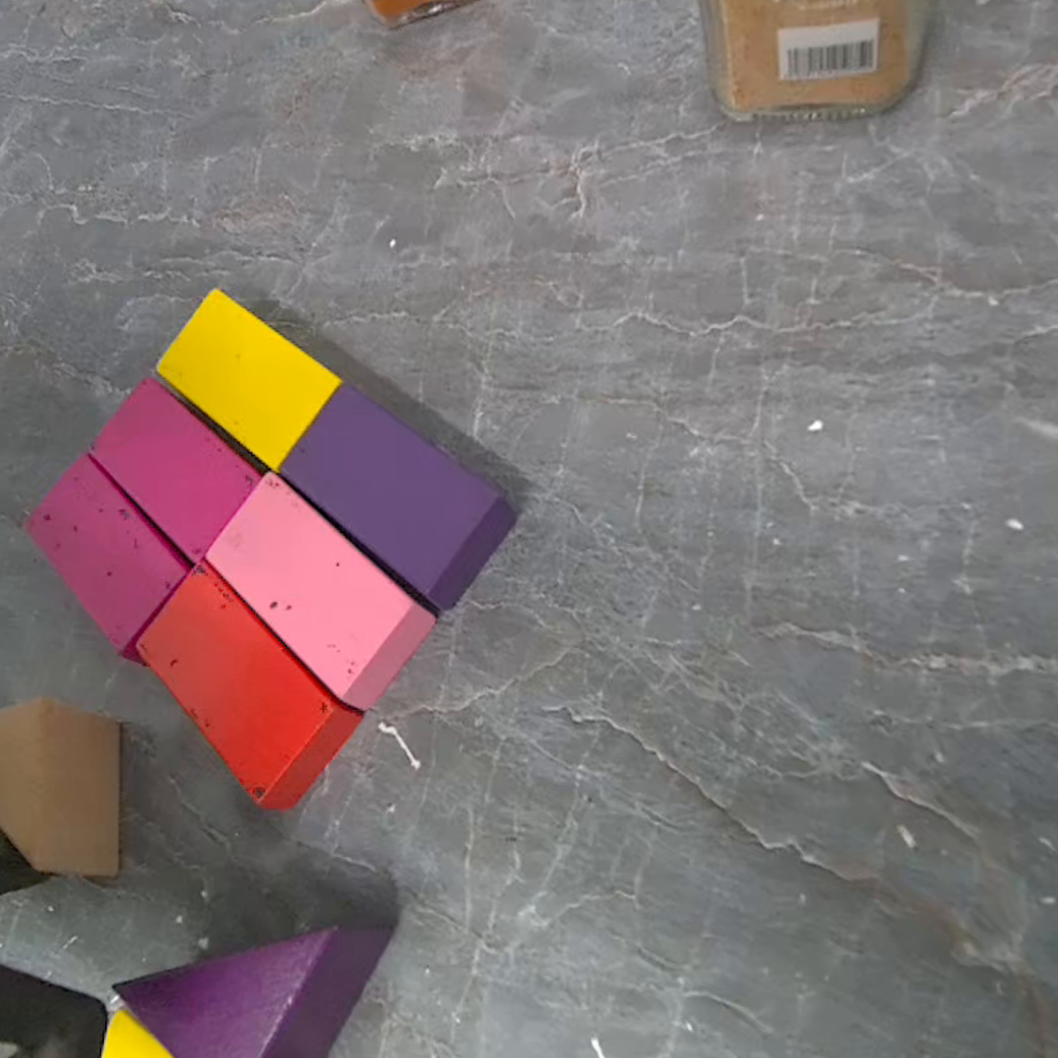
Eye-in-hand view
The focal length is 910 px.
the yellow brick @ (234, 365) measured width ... 3 cm
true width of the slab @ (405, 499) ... 3 cm
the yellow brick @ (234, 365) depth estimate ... 26 cm
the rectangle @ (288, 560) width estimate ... 3 cm
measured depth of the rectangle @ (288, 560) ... 24 cm
